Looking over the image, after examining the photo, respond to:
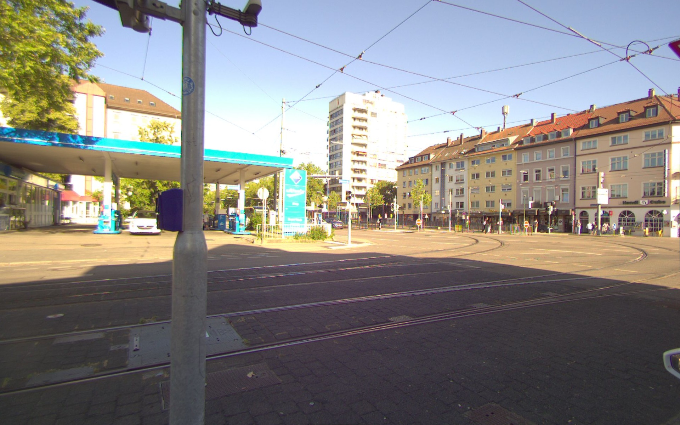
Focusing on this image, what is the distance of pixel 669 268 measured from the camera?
10.1 meters

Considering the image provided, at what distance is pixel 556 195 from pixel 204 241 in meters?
57.9

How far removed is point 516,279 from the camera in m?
7.69

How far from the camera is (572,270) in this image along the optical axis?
363 inches

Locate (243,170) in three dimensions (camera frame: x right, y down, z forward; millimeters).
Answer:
(-7308, -3179, 25672)

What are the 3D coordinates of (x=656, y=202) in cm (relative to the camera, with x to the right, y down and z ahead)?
(4141, -166, 4596)

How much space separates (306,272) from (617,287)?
259 inches

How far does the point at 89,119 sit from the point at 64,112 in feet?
12.1

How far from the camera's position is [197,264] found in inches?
373

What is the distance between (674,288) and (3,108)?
195 feet

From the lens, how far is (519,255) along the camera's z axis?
12.5 metres

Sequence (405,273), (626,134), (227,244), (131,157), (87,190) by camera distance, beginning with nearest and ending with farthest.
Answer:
(405,273), (227,244), (131,157), (87,190), (626,134)

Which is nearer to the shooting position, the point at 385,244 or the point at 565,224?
the point at 385,244

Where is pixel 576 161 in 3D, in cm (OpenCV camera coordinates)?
(3657, -809, 5456)

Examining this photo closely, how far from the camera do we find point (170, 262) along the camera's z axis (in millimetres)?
10246

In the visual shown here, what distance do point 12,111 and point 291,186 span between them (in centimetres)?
4288

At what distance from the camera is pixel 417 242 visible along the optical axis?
62.6ft

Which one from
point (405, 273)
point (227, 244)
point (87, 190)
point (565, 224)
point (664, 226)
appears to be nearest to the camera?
point (405, 273)

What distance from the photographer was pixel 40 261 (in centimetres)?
1081

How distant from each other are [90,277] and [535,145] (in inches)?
2625

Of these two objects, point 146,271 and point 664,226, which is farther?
point 664,226

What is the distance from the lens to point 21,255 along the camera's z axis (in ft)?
38.2

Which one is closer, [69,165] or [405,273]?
[405,273]
